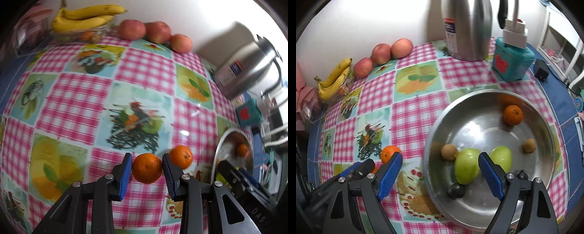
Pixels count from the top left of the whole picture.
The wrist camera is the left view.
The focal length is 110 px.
**Question:** From where the camera stands, is the spot at <63, 153> or the spot at <200, 69> closer?
**Answer:** the spot at <63, 153>

**Question:** At what distance from the camera does the spot at <108, 173> appear? Use cm.
**Answer:** approximately 14.4 centimetres

**Question:** Work out how far the spot at <204, 167> is from the camera's viewpoint. Use cm.
**Answer:** approximately 19.0 centimetres

**Question:** Compute the depth of the tangerine at <147, 168> in camera coordinates. Use cm.
**Answer:** approximately 11.0 centimetres

**Question:** depth from camera for the spot at <75, 46>
Use cm.
**Answer:** approximately 19.0 centimetres

